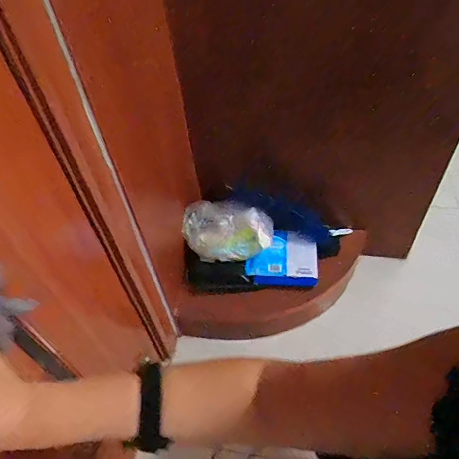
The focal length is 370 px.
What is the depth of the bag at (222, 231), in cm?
91.9
